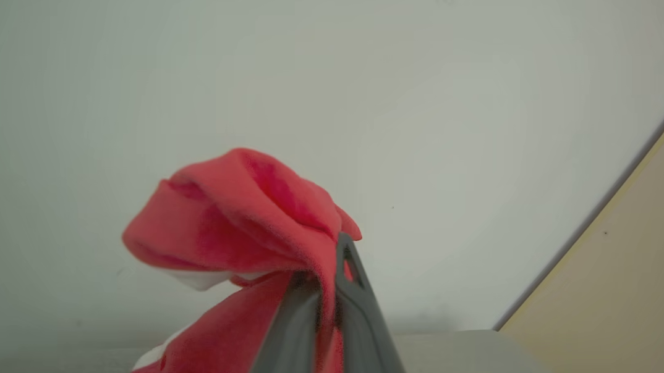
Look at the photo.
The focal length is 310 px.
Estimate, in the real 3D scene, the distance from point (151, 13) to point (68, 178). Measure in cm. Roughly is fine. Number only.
19

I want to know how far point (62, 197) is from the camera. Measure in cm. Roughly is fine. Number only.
32

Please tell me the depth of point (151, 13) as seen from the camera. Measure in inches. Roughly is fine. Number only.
11

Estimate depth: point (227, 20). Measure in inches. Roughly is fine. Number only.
12

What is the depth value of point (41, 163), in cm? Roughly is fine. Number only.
29

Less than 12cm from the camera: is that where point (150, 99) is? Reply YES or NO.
NO

